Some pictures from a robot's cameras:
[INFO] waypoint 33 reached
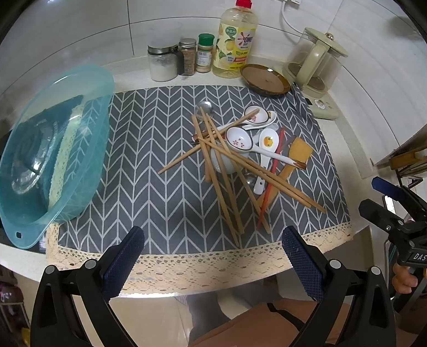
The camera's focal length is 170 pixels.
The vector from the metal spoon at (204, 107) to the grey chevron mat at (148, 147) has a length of 14 cm.
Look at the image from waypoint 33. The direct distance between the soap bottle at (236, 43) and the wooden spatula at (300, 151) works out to 29 cm.
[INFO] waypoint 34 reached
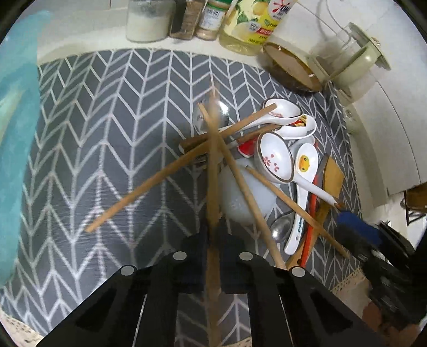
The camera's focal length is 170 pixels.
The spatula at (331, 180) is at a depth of 21 cm.
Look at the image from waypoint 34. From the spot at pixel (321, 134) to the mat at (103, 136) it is 31 cm.
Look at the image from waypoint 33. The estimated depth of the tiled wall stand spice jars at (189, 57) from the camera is 34 cm.
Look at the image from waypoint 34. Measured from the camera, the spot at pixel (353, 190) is 24 cm away.
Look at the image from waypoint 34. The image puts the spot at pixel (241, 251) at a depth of 8 cm.
